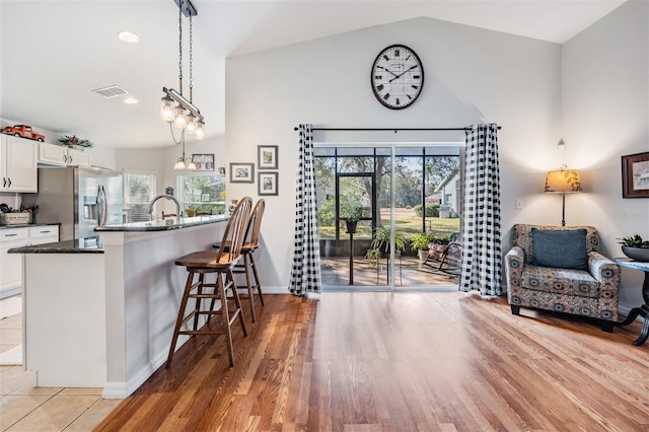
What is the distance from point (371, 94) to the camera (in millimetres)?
3885

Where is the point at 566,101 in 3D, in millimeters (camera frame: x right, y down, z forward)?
(2989, -1410, 3844)

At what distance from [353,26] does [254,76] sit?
1350mm

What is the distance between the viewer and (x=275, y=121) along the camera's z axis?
387 centimetres

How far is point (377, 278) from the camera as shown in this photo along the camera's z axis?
4066 millimetres

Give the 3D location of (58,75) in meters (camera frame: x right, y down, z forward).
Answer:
(-3.10, -1.63, 3.62)

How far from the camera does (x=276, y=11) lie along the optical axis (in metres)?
3.19

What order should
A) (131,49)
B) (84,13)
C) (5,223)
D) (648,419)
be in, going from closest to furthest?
(648,419), (84,13), (131,49), (5,223)

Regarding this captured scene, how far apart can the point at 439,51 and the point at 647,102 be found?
2114 mm

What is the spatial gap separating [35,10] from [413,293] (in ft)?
15.2

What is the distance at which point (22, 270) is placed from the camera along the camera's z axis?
186 cm

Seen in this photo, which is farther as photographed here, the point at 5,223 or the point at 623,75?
the point at 5,223

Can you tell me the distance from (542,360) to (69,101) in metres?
5.99

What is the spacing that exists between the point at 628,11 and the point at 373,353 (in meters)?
4.07

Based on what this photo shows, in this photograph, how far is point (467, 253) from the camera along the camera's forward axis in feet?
12.5

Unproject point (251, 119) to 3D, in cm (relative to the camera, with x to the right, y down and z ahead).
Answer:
(-90, -120, 386)

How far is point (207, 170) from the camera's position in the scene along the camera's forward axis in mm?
7238

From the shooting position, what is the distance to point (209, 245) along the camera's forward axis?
3104mm

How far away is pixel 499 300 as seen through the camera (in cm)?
363

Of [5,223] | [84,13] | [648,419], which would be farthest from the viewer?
[5,223]

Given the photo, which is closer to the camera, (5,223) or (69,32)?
(69,32)

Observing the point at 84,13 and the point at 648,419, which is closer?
the point at 648,419

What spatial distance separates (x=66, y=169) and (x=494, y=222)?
5773 mm
